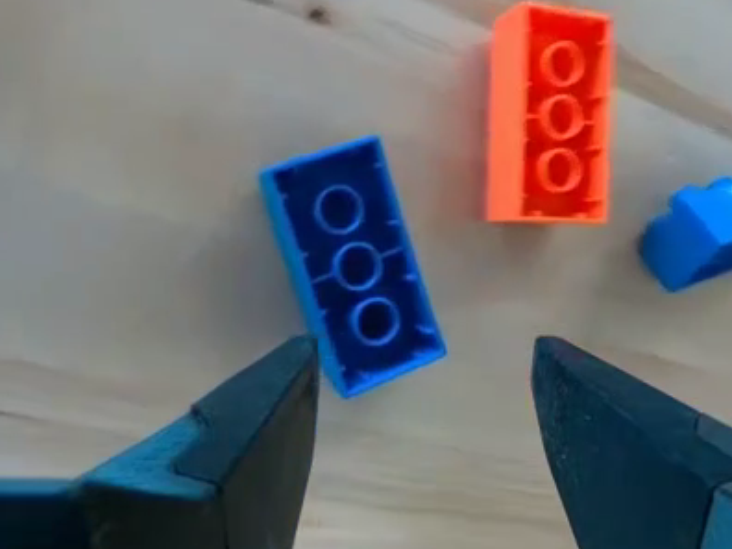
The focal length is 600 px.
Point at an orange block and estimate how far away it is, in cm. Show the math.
Position in the image: (548, 115)
Opposite edges: (545, 222), (551, 6)
Apparent size = sqrt((551 - 545)^2 + (222 - 6)^2) = 216 px
True size ≈ 6.4 cm
Depth = focal length * true size / apparent size = 600 * 6.4 / 216 = 17.8 cm
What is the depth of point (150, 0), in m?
0.163
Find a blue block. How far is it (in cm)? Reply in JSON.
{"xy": [353, 267], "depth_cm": 16.7}
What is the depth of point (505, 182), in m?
0.183
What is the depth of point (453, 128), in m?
0.192
